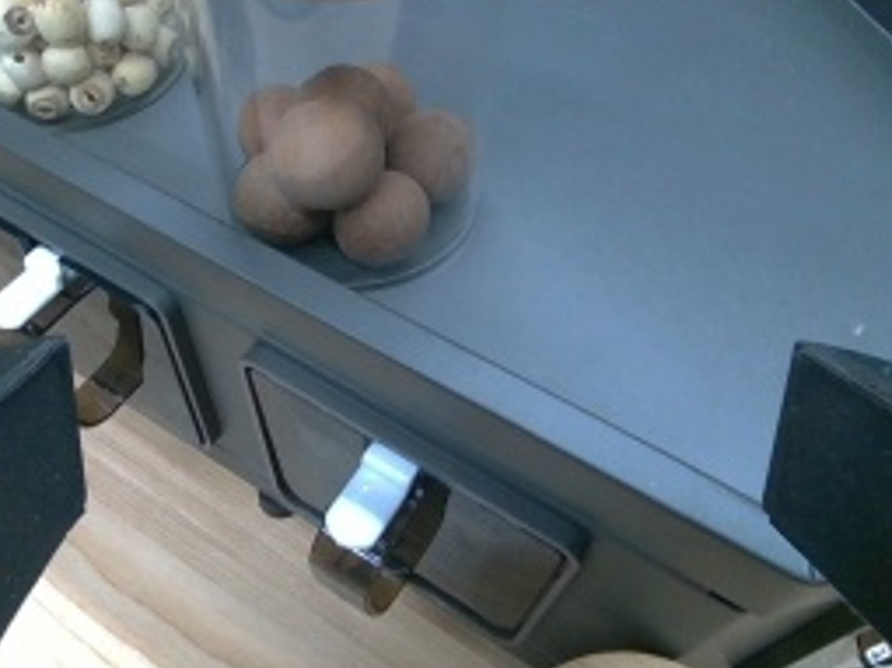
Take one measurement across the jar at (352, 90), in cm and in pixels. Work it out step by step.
Actual size ≈ 5.5 cm
Edge pixels: (201, 90), (484, 90)
Apparent size = 484 - 201 = 283 px
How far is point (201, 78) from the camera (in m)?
0.146
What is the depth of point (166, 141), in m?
0.206
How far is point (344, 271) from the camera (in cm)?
17.4
